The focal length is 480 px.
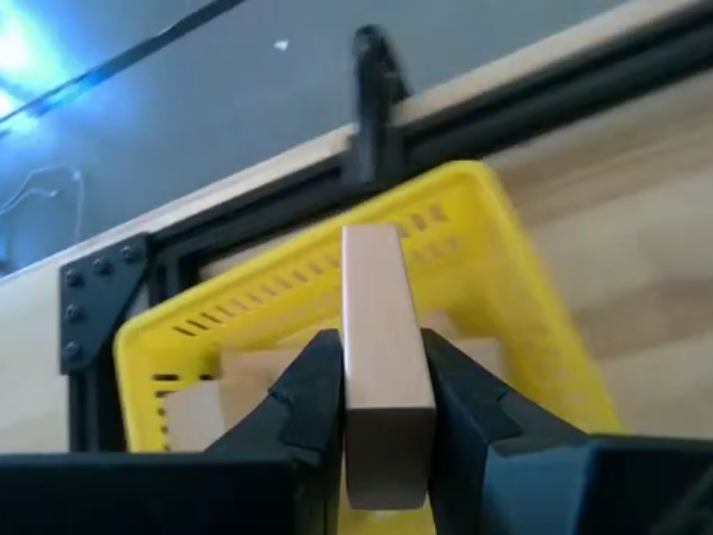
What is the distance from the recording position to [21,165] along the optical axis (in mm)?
1732

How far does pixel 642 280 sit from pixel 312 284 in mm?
124

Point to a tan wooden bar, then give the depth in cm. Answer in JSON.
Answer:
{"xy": [379, 357], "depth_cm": 8.6}

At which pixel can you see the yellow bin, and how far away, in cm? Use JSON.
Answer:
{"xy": [529, 290], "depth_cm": 14.2}

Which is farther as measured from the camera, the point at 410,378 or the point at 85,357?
the point at 85,357

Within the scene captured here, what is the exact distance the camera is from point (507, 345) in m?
0.184

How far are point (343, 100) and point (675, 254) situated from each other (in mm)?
1223

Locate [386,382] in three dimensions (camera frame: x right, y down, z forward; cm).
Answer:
(0.5, 1.9, 8.0)

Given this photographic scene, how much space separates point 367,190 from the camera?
0.208 meters

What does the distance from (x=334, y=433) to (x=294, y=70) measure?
1470 mm

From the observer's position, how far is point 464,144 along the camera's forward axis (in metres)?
0.208

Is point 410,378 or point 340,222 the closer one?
point 410,378

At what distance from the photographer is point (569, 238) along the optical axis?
0.195m

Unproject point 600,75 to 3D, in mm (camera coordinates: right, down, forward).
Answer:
(97, -76, 195)

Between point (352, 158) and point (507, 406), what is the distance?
149 mm

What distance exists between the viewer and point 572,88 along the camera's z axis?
19.7 cm

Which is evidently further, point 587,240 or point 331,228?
point 587,240

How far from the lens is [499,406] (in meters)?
0.071

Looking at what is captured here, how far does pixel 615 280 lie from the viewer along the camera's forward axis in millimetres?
186
